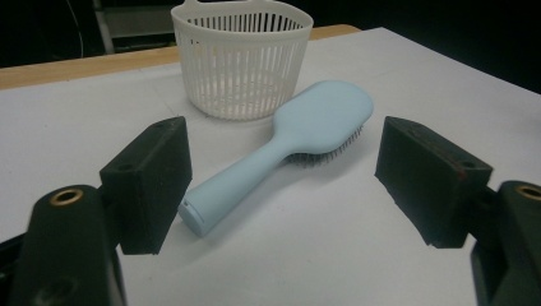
the point at (42, 52) range from camera = 1.317 m
the point at (91, 143) camera distance = 0.246 m
the point at (405, 75) z-depth = 0.453 m
the point at (91, 143) to the point at (42, 52) dist = 1.497 m
